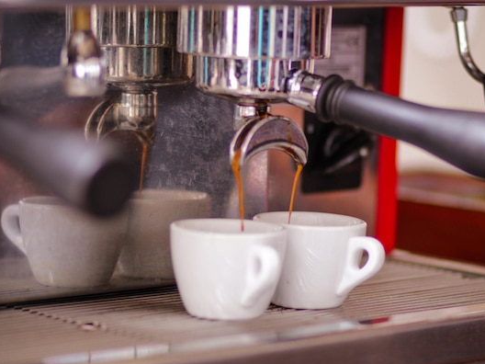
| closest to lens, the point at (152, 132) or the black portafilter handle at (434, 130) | The black portafilter handle at (434, 130) |
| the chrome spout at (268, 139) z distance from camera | 81.8 cm |
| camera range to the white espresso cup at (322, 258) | 84.2 cm |
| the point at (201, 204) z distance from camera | 90.5 cm |
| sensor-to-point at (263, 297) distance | 81.1 cm |
